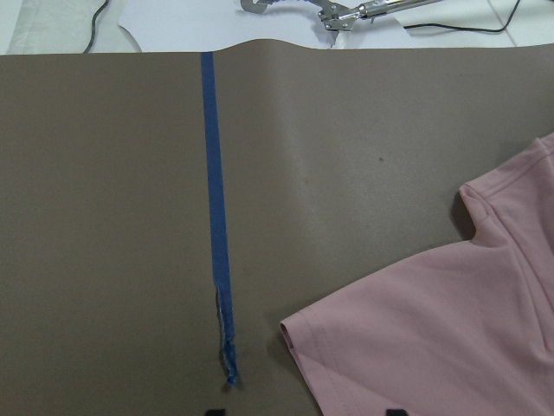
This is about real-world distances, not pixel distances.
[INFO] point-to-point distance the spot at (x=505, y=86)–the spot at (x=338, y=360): 27.9 cm
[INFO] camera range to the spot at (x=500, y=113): 33.0 cm
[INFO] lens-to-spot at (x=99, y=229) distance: 25.1 cm
